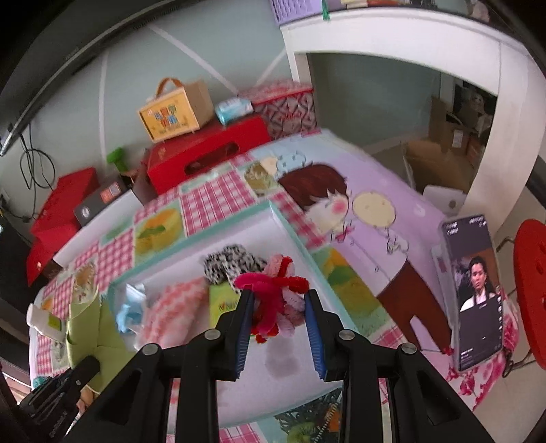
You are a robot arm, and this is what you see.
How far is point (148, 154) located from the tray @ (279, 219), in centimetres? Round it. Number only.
61
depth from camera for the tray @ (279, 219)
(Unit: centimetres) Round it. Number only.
27
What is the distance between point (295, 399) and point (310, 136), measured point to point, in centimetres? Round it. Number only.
46
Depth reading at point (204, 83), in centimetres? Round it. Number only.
45
